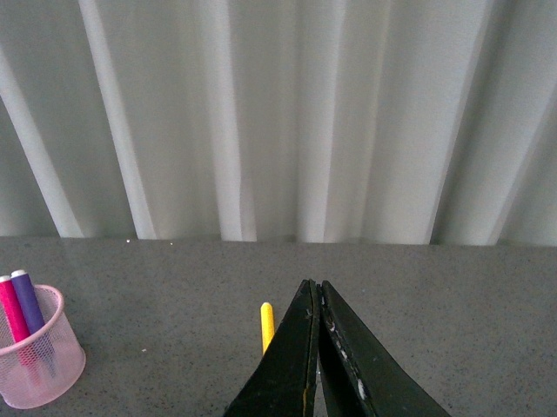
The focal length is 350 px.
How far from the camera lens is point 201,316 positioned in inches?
18.33

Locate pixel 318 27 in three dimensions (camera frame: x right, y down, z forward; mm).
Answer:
(52, -241, 446)

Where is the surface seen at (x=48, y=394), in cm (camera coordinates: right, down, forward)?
(-23.8, 18.8, 35.4)

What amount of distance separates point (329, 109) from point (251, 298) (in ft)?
0.95

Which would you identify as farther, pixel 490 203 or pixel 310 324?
pixel 490 203

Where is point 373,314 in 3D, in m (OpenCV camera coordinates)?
(0.128, 0.138, 0.465)

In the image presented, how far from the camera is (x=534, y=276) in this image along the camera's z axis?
1.745ft

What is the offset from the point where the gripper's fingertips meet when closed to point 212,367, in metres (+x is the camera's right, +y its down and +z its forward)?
(-0.084, 0.155, 0.296)

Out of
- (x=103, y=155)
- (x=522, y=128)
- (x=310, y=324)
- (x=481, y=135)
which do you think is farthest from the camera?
(x=103, y=155)

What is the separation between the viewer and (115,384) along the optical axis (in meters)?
0.38

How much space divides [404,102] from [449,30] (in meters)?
0.10

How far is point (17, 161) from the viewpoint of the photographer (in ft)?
1.94

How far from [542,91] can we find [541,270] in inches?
10.88

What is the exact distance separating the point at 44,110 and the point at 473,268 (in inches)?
27.61

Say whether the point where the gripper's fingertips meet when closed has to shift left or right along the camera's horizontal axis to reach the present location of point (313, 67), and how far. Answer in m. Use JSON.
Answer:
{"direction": "right", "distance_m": 0.040}

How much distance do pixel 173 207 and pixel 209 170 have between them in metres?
0.10

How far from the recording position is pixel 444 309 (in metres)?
0.47

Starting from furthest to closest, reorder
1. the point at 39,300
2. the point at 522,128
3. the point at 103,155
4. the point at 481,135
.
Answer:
the point at 103,155, the point at 481,135, the point at 522,128, the point at 39,300

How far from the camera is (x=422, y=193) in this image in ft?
1.82

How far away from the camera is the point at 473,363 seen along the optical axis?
0.40 meters

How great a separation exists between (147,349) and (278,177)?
0.33 meters

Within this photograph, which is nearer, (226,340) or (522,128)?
(226,340)

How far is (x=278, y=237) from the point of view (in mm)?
656

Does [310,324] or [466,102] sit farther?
[466,102]

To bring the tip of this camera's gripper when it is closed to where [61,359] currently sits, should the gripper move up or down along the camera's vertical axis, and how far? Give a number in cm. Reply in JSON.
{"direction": "down", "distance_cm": 13.0}

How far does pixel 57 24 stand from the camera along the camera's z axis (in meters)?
0.47

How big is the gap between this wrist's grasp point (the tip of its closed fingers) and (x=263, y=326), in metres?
0.35
